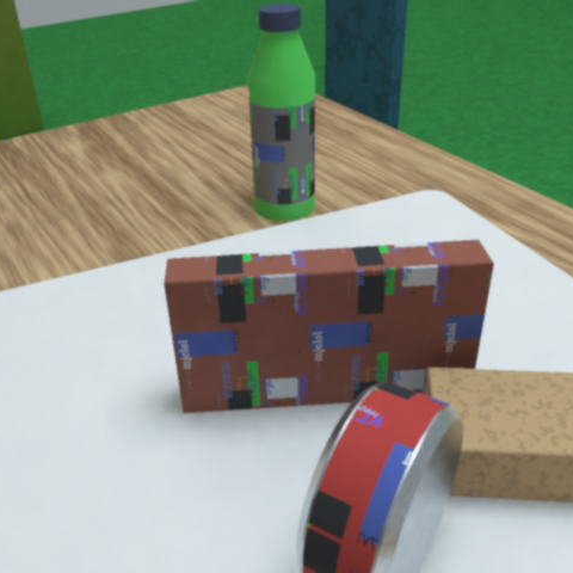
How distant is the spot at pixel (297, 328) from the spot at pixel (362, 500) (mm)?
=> 123
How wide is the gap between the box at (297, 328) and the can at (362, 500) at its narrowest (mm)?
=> 53
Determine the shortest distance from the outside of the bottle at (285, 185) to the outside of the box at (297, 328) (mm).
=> 193
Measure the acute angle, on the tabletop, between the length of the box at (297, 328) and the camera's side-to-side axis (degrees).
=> 4
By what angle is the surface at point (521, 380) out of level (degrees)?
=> 0
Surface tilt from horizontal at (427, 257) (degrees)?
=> 0
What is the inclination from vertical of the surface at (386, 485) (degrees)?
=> 58
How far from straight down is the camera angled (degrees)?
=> 56
